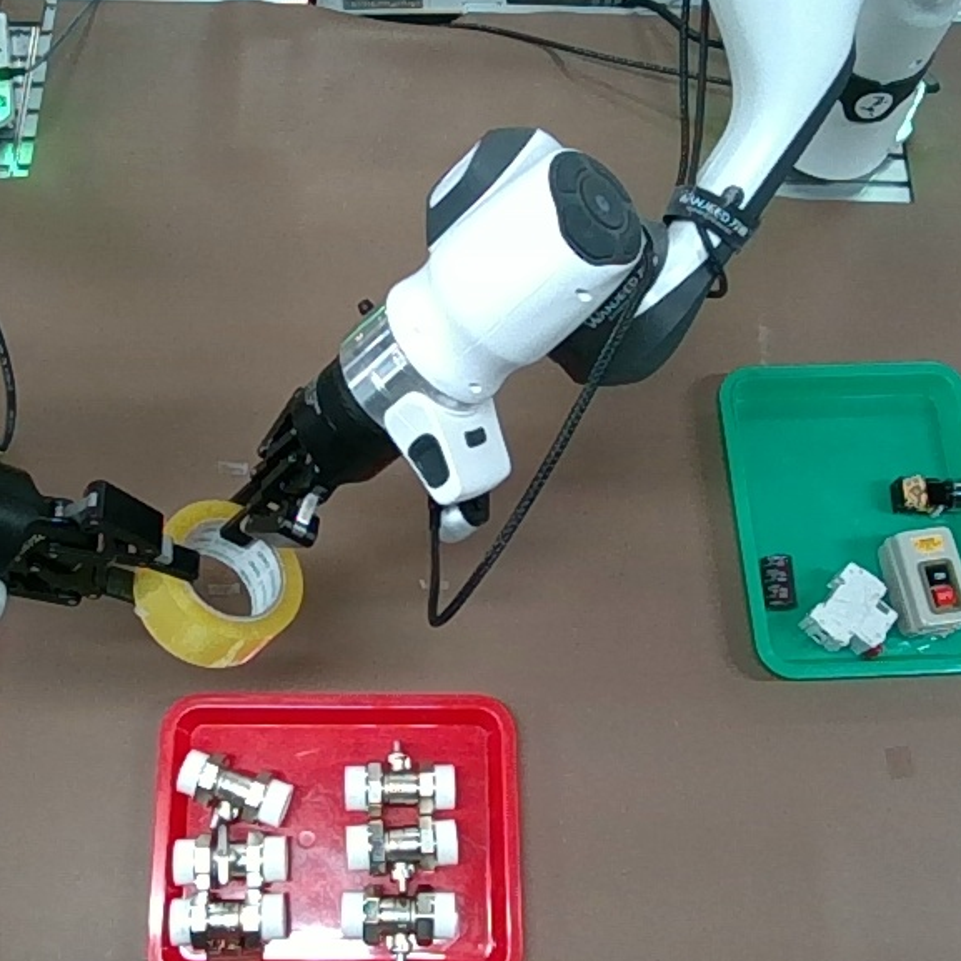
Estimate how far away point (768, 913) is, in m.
1.002
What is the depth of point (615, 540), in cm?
111.8
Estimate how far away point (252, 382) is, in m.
1.182
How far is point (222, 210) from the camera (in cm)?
125.2
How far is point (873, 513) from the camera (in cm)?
112.5
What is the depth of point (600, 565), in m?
1.111
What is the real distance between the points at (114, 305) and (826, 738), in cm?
87.5
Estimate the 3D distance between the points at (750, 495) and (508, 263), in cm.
64.3
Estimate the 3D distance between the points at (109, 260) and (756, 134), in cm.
78.9
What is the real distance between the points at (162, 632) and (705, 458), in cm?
64.8
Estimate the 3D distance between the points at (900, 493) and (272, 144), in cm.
79.4
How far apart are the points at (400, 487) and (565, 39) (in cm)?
61.8
